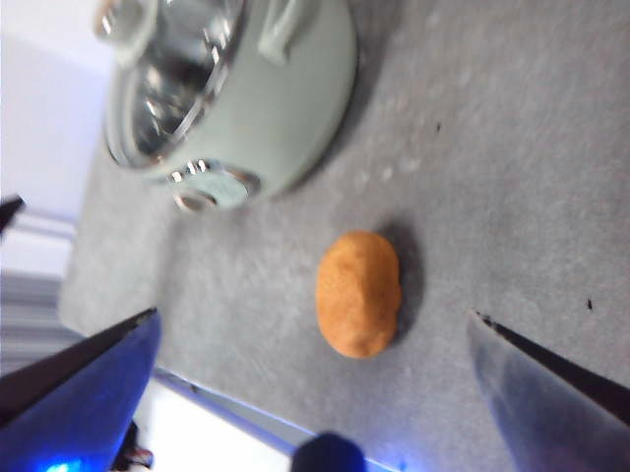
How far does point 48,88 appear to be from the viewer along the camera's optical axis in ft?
2.808

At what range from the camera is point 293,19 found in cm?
31.8

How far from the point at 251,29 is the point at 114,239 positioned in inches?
21.80

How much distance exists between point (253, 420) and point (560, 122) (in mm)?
364

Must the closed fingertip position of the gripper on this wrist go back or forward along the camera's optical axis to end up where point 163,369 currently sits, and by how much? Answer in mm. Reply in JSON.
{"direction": "back", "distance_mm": 42}

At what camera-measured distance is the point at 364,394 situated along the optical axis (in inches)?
13.70

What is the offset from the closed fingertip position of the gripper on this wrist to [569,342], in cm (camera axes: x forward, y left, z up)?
(12.5, -14.3, -3.7)

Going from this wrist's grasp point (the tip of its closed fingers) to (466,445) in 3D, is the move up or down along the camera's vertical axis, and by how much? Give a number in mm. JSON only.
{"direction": "down", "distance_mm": 19}

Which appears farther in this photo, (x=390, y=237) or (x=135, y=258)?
(x=135, y=258)

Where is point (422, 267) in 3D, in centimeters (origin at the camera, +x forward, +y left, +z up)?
(33.5, -7.5, -2.5)

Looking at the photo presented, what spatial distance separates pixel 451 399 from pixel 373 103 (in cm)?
34.0

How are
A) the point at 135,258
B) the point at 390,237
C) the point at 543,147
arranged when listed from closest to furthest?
the point at 543,147
the point at 390,237
the point at 135,258

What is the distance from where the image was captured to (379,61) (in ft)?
1.338

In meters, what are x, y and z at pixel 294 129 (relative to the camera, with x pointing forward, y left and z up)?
(0.377, 0.024, 0.090)

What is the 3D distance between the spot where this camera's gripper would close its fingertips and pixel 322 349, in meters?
0.264

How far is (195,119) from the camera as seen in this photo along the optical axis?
0.324m

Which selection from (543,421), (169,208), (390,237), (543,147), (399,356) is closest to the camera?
(543,421)

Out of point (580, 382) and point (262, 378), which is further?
point (262, 378)

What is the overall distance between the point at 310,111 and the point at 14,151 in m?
0.744

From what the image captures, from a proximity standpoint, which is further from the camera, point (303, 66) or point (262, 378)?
point (262, 378)

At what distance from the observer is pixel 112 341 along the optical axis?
0.082 metres

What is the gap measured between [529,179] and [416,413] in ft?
0.586

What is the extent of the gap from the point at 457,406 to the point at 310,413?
308mm

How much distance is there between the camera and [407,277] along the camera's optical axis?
34.3cm

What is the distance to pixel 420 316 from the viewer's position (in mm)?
329

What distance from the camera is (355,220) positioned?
0.389m

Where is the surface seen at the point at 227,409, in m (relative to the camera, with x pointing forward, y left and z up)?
(0.460, 0.098, -0.181)
